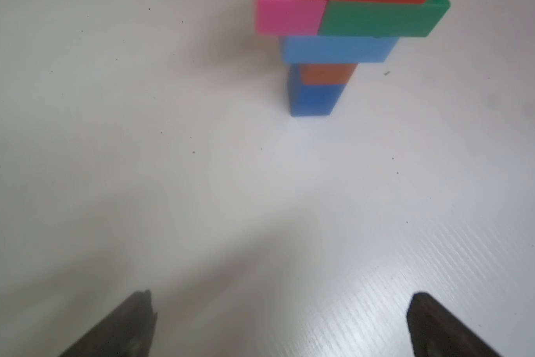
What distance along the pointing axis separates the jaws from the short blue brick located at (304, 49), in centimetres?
8.0 centimetres
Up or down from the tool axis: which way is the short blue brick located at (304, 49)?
up
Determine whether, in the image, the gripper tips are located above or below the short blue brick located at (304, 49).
below
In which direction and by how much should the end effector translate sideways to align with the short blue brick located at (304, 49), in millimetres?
12 millimetres right
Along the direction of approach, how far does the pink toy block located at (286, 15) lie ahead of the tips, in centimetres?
6.5 centimetres
